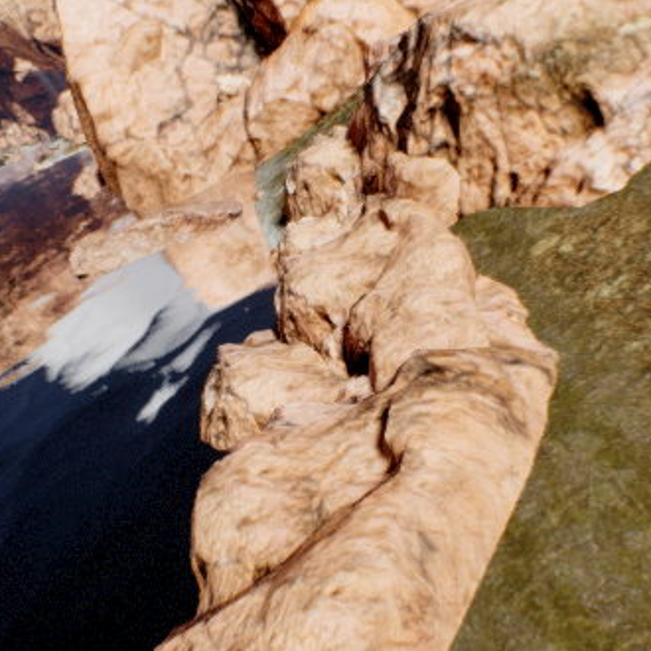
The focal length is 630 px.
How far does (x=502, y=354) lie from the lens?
17075 millimetres

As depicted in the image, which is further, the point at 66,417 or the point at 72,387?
the point at 72,387

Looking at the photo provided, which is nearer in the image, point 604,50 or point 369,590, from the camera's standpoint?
point 369,590

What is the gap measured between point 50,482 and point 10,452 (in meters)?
4.46

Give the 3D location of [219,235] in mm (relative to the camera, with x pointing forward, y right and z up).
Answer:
(43206, -7320, 6138)

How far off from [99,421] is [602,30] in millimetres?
25002

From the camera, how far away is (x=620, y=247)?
63.6ft

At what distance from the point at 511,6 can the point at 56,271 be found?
129 ft

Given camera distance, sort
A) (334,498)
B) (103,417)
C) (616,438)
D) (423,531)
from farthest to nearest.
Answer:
(103,417) → (616,438) → (334,498) → (423,531)

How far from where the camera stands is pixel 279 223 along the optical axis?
40.0m

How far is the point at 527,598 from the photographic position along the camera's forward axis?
1281 centimetres

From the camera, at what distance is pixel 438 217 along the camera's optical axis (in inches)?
1053

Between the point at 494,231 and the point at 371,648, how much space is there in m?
18.1

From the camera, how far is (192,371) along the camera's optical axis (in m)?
28.3

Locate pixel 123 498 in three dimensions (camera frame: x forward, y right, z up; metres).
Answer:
(22.13, -7.25, -6.17)

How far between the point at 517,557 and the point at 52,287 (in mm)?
42380

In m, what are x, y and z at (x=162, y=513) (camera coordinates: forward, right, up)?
(20.67, -5.45, -6.27)

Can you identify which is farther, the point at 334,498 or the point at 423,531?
the point at 334,498

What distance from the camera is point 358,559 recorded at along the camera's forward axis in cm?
1014

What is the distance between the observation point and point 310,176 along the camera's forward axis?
1352 inches

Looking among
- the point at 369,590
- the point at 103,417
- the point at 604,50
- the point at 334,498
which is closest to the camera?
the point at 369,590

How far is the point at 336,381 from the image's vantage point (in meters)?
22.3

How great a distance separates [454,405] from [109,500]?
46.5ft
